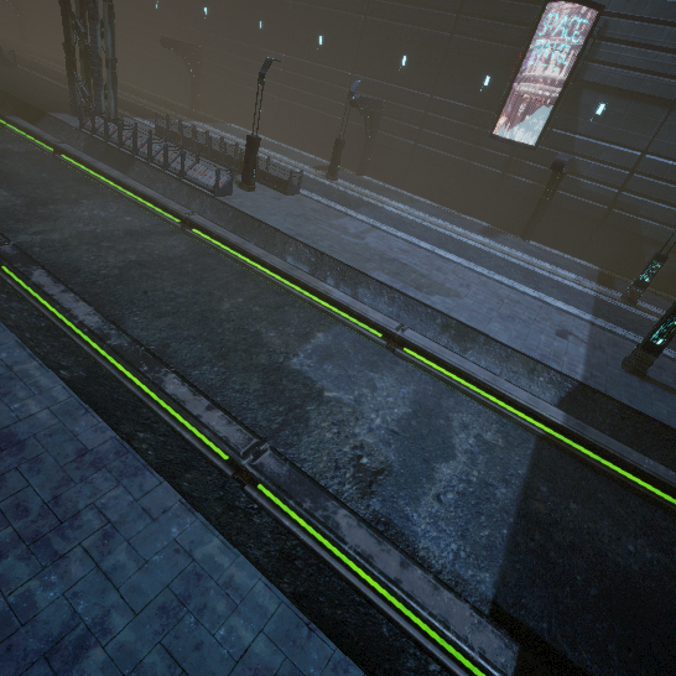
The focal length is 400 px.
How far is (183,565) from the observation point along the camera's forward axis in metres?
5.39

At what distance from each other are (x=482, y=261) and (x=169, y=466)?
16.4 m

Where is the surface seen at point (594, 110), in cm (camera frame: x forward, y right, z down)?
(2067, 1340, -1193)

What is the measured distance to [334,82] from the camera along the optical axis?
88.9ft

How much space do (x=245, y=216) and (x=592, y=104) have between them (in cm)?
1904

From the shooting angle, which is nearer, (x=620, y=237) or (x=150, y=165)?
(x=150, y=165)

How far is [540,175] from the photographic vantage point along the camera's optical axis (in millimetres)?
22835

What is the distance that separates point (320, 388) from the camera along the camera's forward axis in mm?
10521

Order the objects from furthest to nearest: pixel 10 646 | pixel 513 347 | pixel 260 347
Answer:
pixel 513 347, pixel 260 347, pixel 10 646

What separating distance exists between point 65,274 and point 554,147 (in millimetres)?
24553

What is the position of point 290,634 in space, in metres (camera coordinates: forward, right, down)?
(5.10, -0.61, 3.68)

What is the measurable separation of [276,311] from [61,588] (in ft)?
30.0

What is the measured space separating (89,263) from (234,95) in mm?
26530

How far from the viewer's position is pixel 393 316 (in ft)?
45.8

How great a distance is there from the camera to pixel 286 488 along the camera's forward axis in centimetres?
710

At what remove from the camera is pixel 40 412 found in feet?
21.7

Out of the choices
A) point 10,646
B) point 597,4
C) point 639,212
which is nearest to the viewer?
point 10,646

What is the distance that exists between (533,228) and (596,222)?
3.15 m

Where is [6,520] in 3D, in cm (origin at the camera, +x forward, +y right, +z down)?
(524, -441, 242)

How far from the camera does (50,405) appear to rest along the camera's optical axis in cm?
677

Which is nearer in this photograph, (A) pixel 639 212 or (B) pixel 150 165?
(B) pixel 150 165

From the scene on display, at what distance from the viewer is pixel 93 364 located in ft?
29.8

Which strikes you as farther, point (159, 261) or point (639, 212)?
point (639, 212)
